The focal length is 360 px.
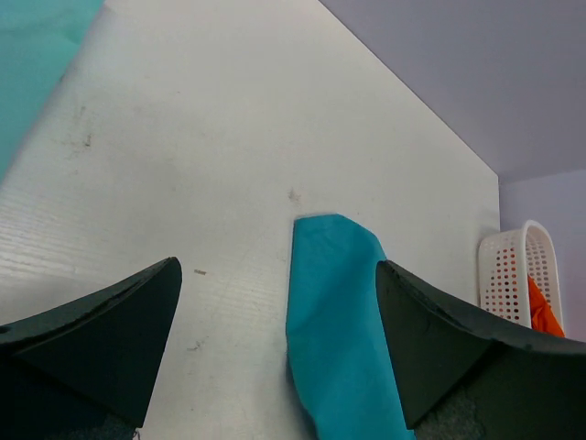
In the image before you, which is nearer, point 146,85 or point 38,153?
point 38,153

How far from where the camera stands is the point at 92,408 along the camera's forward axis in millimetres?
85

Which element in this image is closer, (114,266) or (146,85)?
(114,266)

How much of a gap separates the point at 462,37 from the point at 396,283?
462 millimetres

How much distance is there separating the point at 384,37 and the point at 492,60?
15.4 cm

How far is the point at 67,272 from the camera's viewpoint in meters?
0.226

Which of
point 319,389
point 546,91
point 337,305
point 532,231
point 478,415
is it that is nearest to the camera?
point 478,415

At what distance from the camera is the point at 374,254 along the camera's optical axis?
0.394m

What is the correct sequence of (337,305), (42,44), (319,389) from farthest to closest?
1. (337,305)
2. (319,389)
3. (42,44)

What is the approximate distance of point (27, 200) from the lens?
216 millimetres

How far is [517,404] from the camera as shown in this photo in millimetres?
58

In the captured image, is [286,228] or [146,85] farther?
[286,228]

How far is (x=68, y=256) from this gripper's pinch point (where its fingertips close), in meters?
0.158

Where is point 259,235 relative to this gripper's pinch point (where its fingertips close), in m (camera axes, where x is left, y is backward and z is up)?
(0.024, -0.185, 0.007)

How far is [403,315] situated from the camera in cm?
11.4

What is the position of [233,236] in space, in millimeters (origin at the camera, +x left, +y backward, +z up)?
(50, -314, -10)

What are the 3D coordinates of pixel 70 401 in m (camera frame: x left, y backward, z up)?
(0.047, -0.076, -0.038)

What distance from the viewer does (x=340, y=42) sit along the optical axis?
1.501 feet

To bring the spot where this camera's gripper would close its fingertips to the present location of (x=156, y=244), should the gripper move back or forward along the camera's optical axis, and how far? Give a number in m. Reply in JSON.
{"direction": "forward", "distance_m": 0.117}

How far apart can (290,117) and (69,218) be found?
0.766ft

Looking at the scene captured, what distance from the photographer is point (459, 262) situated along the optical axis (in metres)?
0.623

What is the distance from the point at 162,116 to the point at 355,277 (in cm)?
23.4

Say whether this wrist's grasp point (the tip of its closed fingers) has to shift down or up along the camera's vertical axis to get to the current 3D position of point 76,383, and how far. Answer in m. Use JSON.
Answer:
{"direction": "down", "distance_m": 0.018}

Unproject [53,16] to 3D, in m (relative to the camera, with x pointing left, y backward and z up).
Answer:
(0.136, -0.204, 0.118)

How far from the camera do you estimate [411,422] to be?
106 mm

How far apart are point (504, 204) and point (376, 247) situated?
2.021 ft

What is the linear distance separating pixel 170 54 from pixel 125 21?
1.50 inches
